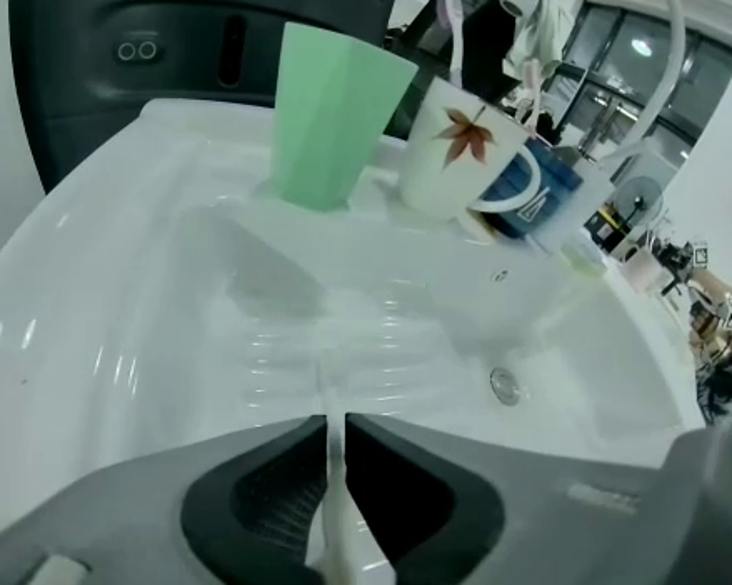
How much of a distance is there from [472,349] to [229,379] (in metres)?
0.303

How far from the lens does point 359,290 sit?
0.188m

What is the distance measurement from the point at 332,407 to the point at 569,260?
35.7cm

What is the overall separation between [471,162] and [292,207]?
0.119 meters

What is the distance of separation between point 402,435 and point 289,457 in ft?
0.131

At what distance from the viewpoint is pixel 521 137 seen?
0.452 ft

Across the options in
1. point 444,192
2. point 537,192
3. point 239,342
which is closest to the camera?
point 239,342

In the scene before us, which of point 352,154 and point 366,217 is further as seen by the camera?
point 366,217

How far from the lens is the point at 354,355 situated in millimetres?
157

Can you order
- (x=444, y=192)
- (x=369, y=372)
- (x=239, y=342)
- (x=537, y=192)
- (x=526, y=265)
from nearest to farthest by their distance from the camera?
(x=239, y=342) → (x=369, y=372) → (x=444, y=192) → (x=537, y=192) → (x=526, y=265)

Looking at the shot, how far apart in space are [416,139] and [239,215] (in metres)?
0.131

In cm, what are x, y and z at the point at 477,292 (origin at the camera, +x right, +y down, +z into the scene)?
(12.0, 0.0, 26.3)

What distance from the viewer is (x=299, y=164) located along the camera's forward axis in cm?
12.3

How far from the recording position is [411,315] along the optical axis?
0.648 ft

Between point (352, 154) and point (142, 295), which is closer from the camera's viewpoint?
point (142, 295)

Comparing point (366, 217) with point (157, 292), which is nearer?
point (157, 292)

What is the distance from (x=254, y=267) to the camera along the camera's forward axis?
15.0 centimetres

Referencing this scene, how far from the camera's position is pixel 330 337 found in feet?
0.514

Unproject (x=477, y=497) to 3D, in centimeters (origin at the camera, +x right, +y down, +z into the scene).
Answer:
(2.7, 4.7, 4.7)

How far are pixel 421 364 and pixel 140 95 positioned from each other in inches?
16.58

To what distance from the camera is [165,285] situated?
0.090 metres

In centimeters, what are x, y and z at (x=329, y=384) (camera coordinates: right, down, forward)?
(-2.0, 5.3, 13.8)

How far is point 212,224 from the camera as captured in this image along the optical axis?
120 millimetres
